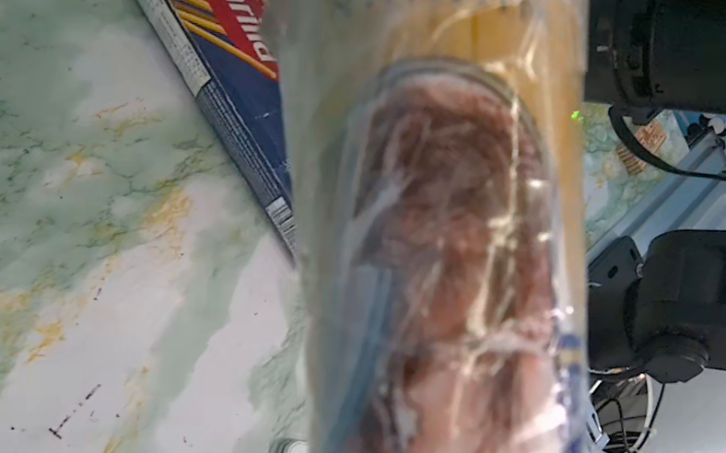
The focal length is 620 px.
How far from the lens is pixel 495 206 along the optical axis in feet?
0.201

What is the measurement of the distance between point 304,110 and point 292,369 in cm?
31.2

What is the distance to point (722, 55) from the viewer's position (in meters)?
0.209

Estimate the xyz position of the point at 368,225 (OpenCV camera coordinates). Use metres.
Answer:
(0.001, 0.000, 0.064)

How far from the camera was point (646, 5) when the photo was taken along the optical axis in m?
0.227

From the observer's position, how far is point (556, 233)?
6.3 centimetres

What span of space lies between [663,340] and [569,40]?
13.99 inches

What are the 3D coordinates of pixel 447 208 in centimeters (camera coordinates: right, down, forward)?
(0.9, -0.2, 6.1)

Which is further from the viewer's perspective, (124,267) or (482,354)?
(124,267)

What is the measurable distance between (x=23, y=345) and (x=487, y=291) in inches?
12.15

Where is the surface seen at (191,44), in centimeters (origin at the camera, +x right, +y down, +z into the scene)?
(-8.7, -9.0, 35.1)

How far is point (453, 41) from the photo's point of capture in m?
0.065

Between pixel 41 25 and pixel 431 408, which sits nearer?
pixel 431 408

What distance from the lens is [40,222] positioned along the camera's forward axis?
0.329 m

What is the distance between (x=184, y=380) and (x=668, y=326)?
0.941ft

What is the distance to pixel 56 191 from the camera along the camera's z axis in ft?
1.100

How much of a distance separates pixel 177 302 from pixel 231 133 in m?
0.091

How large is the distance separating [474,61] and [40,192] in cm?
31.5

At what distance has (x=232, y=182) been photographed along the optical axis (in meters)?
0.380

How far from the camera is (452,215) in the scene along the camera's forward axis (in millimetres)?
61

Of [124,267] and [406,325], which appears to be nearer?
[406,325]
